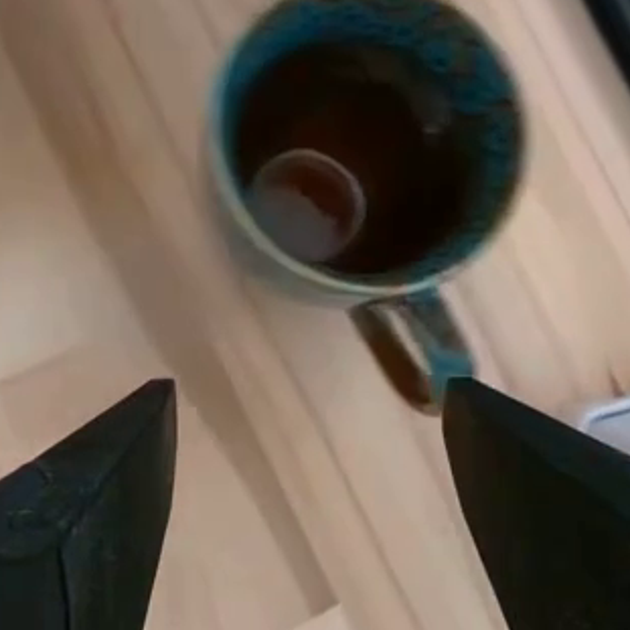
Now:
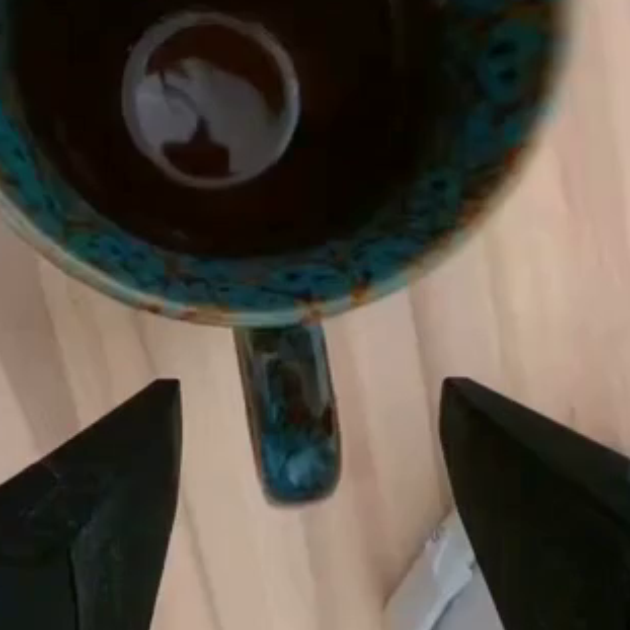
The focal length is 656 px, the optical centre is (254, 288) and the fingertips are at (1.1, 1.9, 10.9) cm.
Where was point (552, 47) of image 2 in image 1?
[520, 120]
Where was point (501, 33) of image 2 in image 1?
[490, 120]
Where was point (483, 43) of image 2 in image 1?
[481, 128]
